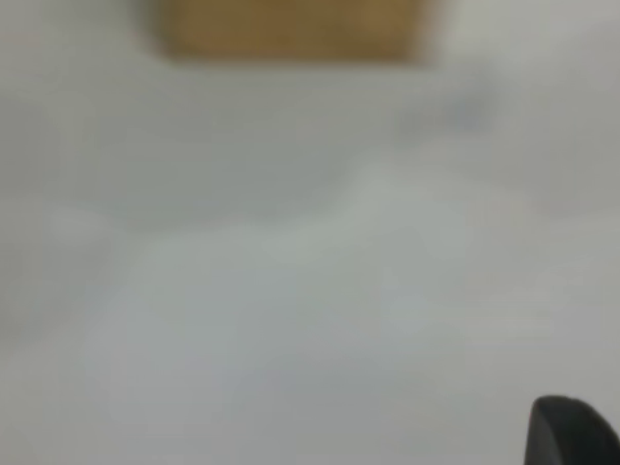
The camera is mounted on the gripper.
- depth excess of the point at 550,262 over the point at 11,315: 1.6 inches
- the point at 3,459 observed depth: 9.5 inches
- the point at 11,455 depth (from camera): 9.5 inches
